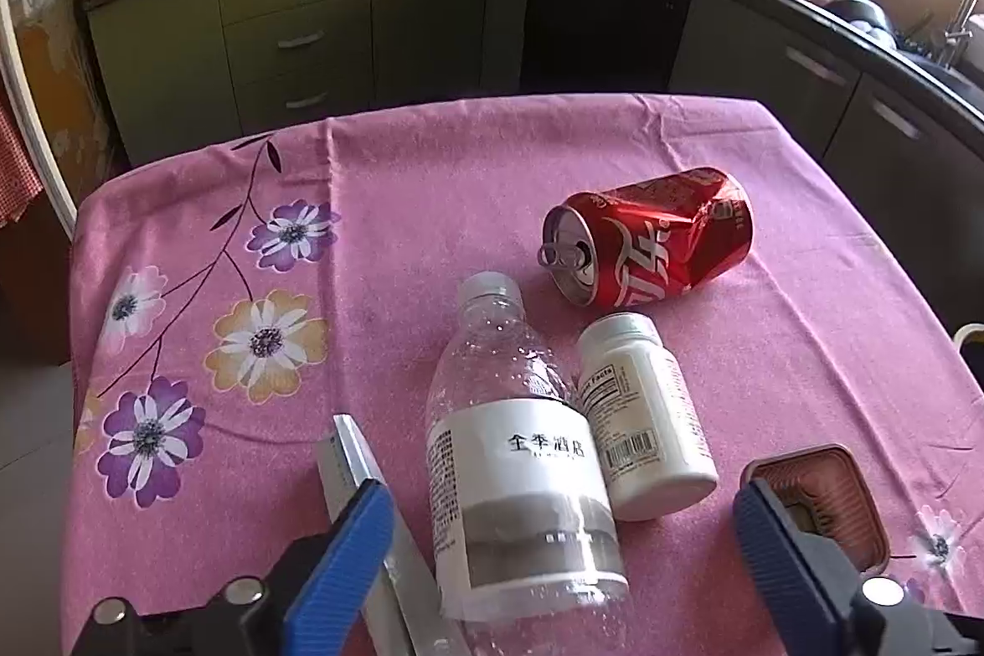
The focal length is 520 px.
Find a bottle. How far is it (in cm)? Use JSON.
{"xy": [528, 560], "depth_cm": 14.2}
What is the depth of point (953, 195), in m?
0.58
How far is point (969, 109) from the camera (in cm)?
53.3
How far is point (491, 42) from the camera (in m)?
1.47
